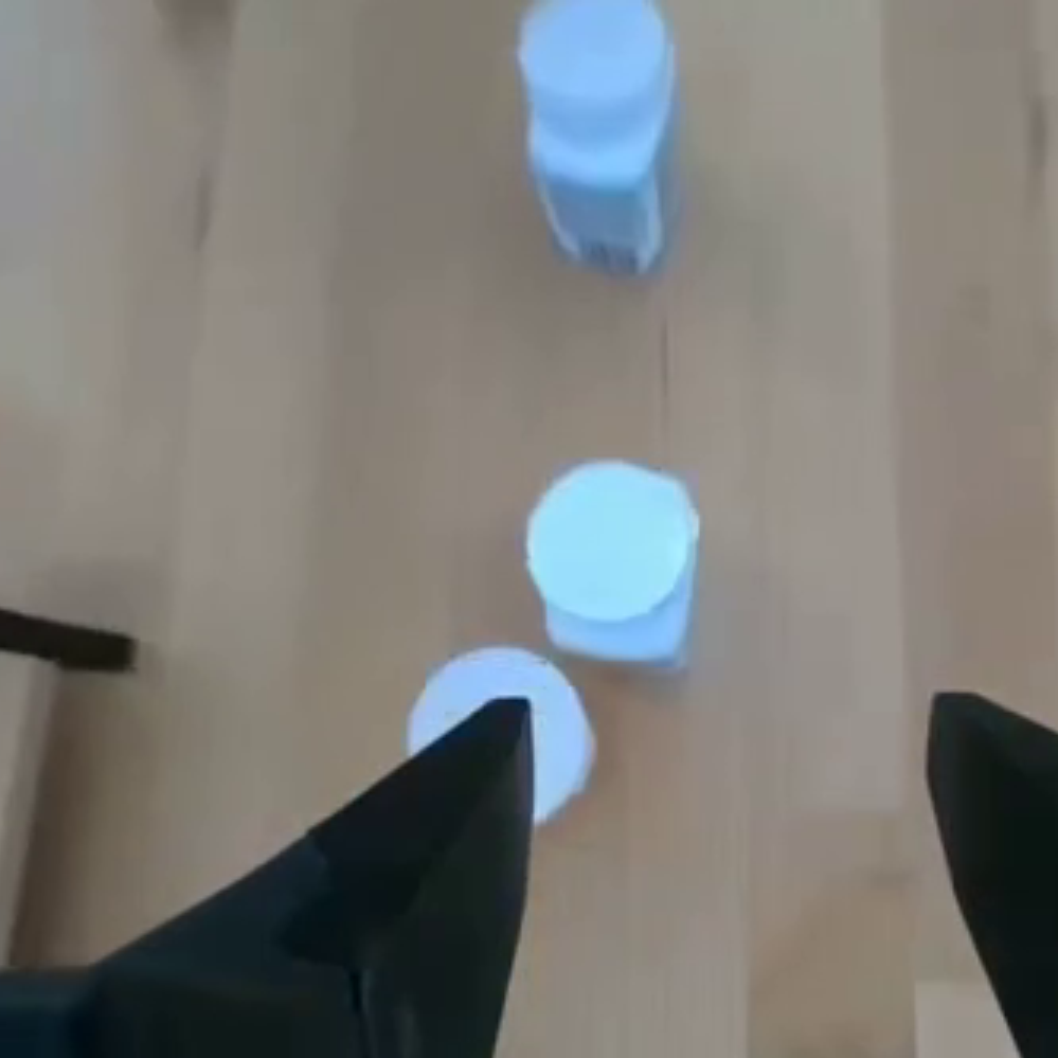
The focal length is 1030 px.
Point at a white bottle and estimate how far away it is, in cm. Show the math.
Pixel: (595, 61)
Endpoints: (529, 138), (671, 138)
Size in pixels = 671 − 529 = 142 px
Physical size ≈ 4.0 cm
Depth = focal length × physical size ÷ size in pixels = 1030 × 4.0 ÷ 142 = 29.0 cm
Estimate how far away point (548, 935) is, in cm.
30.6
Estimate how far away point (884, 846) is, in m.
0.302
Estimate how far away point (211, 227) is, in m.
0.361
